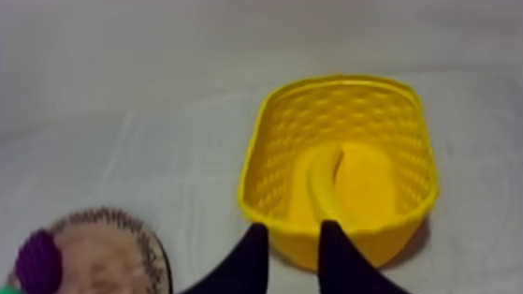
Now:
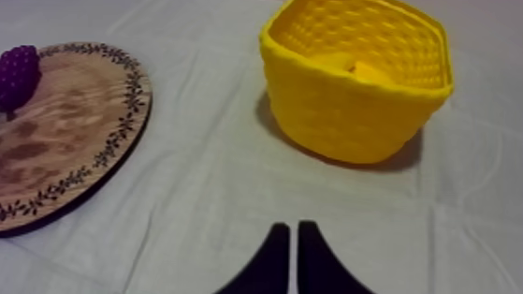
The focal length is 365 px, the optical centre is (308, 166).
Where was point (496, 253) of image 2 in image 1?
out of view
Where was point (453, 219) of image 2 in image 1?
[471, 290]
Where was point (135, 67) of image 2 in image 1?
[140, 229]
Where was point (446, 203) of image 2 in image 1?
[462, 275]
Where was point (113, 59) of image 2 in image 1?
[118, 224]
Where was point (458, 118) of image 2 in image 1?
[458, 166]
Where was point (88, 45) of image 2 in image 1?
[90, 211]
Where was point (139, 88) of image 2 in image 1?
[152, 252]
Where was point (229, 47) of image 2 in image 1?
[218, 170]
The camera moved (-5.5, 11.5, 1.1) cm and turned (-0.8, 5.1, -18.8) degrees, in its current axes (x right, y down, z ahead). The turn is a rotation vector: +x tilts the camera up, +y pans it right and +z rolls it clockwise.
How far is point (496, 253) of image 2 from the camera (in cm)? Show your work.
Match in image 1: out of view, so can't triangulate
Depth: about 32.1 cm
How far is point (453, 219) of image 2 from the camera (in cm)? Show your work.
Match in image 1: (471, 290)
Lens distortion: too large to triangulate
Depth: about 34.1 cm
